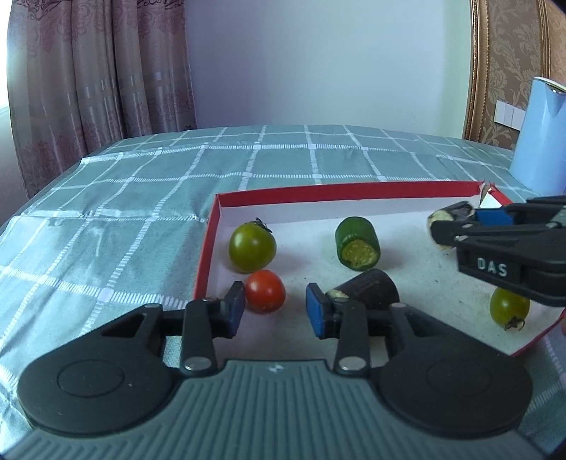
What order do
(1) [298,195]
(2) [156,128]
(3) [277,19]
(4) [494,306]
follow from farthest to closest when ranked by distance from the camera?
1. (2) [156,128]
2. (3) [277,19]
3. (1) [298,195]
4. (4) [494,306]

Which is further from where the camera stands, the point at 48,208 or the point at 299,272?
the point at 48,208

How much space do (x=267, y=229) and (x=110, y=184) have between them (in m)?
0.296

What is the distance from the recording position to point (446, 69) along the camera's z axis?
2.427 feet

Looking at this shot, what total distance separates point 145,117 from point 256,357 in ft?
3.252

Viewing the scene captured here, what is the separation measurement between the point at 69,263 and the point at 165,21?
118.8cm

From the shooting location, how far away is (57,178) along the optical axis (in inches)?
15.75

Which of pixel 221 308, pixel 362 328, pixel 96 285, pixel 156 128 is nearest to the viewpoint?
pixel 362 328

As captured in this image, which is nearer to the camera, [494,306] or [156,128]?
[494,306]

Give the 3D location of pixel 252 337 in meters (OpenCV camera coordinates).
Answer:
(-0.014, 0.069, 0.149)

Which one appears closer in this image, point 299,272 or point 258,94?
point 299,272

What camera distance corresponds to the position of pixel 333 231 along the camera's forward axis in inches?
9.17

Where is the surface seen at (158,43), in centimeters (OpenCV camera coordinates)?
(-50.8, -78.3, 86.1)

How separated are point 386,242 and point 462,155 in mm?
394

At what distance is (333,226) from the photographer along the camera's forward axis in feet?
0.781

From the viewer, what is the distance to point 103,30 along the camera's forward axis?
55.4 cm

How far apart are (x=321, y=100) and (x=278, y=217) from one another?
36.67 inches

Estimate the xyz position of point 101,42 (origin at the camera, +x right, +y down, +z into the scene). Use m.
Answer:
(-0.575, -0.596, 0.567)

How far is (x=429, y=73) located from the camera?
2.563 feet

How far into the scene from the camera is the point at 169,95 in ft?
3.453

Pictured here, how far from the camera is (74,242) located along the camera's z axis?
22.7 centimetres

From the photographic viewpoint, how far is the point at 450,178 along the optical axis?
1.114 feet

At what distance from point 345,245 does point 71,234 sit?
29.2 centimetres
